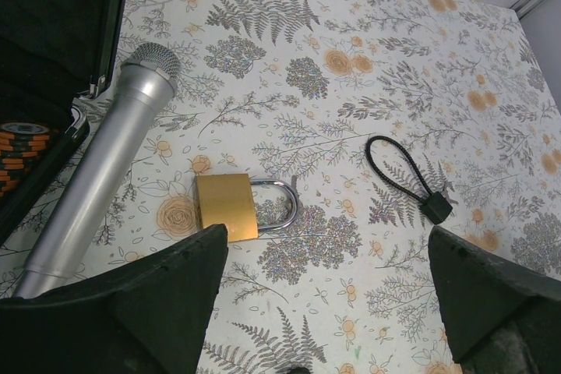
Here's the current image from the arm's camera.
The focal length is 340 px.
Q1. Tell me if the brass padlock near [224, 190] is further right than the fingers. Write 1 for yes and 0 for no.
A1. 0

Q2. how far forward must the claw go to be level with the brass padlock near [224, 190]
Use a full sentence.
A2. Looking down the gripper's axis, the fingertips are behind the brass padlock near [224, 190] by 121 millimeters.

